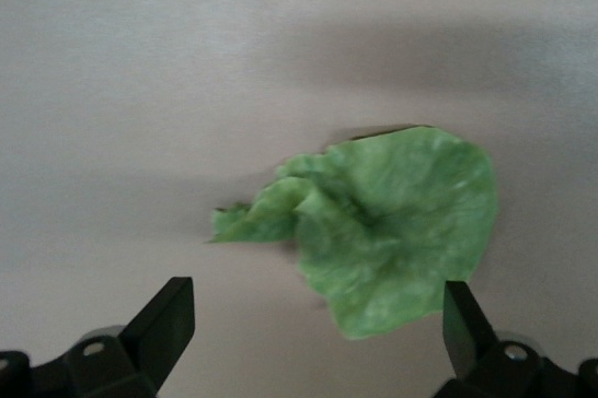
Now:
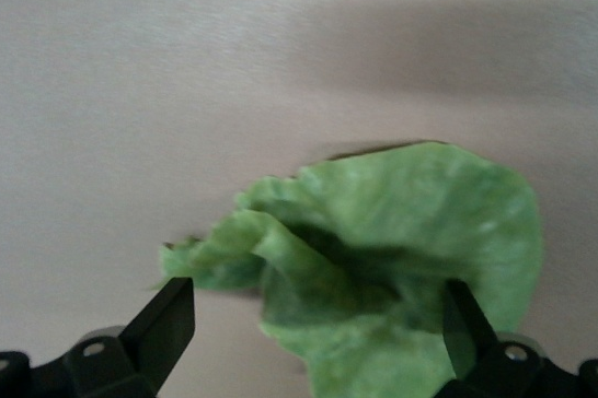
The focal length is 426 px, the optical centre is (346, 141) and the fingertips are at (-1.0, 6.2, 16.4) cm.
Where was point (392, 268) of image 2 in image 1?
[394, 218]
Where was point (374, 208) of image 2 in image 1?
[382, 174]
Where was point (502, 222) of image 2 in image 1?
[470, 181]
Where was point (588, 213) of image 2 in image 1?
[527, 173]
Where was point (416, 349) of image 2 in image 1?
[414, 275]
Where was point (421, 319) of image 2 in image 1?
[415, 255]
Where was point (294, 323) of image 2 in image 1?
[324, 261]
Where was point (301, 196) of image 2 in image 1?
[328, 167]
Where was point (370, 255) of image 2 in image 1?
[379, 207]
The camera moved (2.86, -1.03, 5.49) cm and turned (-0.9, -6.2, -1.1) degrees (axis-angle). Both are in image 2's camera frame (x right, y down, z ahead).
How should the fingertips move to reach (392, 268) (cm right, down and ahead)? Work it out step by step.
In image 1: (394, 218)
Lens distortion: small
Corrected for the turn = (394, 218) rotated by (0.9, 6.2, 1.1) degrees = (440, 214)
Parallax in y = 214 - 268 = -54 px
Pixels from centre = 214 - 141 = 73 px
Depth = (focal length * move down - pixels from centre * move ahead) / parallax = (426 * (-1.03) - 73 * 5.49) / (-54) = (-438.78 - 400.77) / (-54) = -839.55 / (-54) = 15.5 cm
Right of the camera = (x - centre x) * depth / focal length = (392 - 346) * 15.5 / 426 = 1.7 cm
Down from the camera = (y - centre y) * depth / focal length = (268 - 141) * 15.5 / 426 = 4.6 cm
From the fingertips = (right, down, depth) - fingertips = (1.7, 4.6, 15.5) - (-1.0, 6.2, 16.4) = (2.7, -1.6, -0.9) cm
If I closed now, would that point be between the fingertips? maybe
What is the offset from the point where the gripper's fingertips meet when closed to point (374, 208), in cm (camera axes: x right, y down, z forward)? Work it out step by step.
In image 1: (382, 174)
Lens distortion: small
Corrected for the turn = (382, 174) rotated by (0.9, 6.2, 1.1) degrees = (428, 169)
Parallax in x = 428 - 374 = 54 px
Pixels from centre = 428 - 346 = 82 px
Depth = (focal length * move right - pixels from centre * move ahead) / parallax = (426 * 2.86 - 82 * 5.49) / 54 = (1218.36 - 450.18) / 54 = 768.18 / 54 = 14.2 cm
Right of the camera = (x - centre x) * depth / focal length = (374 - 346) * 14.2 / 426 = 0.9 cm
Down from the camera = (y - centre y) * depth / focal length = (208 - 141) * 14.2 / 426 = 2.2 cm
From the fingertips = (right, down, depth) - fingertips = (0.9, 2.2, 14.2) - (-1.0, 6.2, 16.4) = (1.9, -4.0, -2.2) cm
If I closed now, would that point be between the fingertips? no
